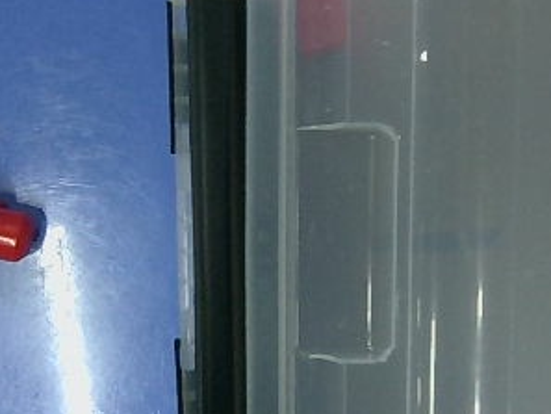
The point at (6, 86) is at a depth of 46.1 cm.
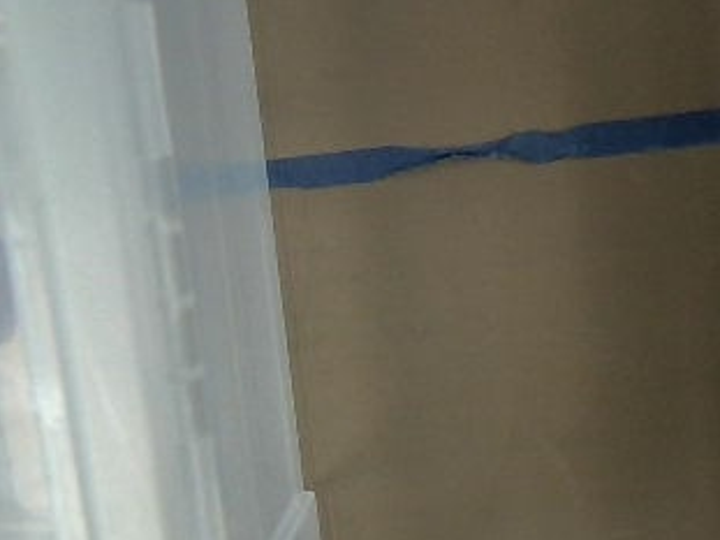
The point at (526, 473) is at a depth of 33.2 cm.
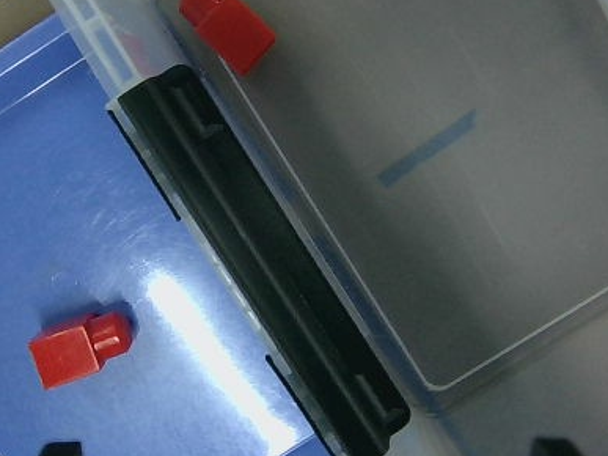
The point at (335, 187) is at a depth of 46.0 cm.
